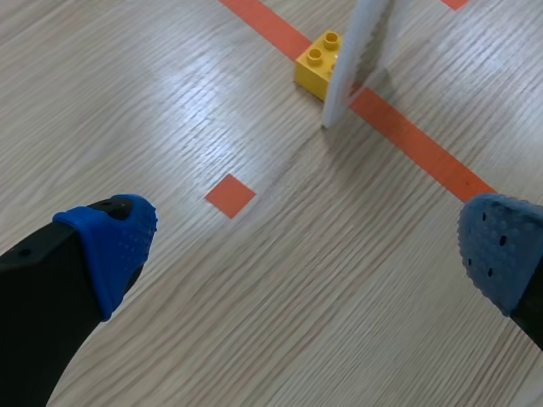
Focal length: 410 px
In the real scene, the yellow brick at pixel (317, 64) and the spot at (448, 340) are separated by 16.4 centimeters, point to point.
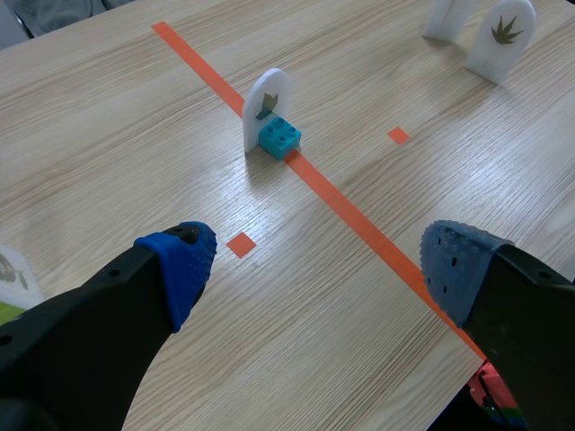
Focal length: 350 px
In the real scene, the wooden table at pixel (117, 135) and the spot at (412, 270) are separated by 32.8 centimeters, point to point.
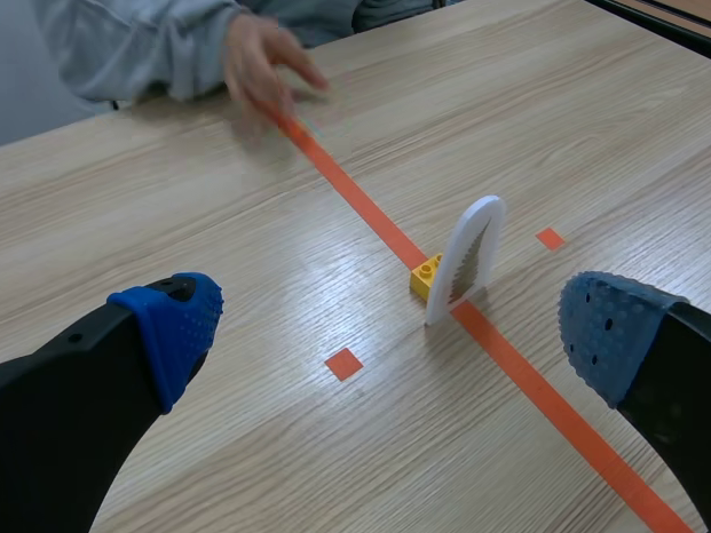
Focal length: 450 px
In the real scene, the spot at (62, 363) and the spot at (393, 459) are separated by 24.6 centimeters, point to point.
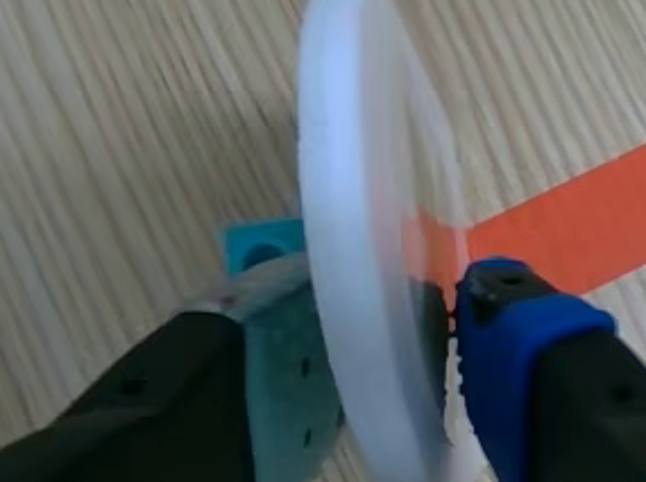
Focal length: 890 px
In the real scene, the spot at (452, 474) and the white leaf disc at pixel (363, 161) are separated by 4.2 centimeters, point to point.
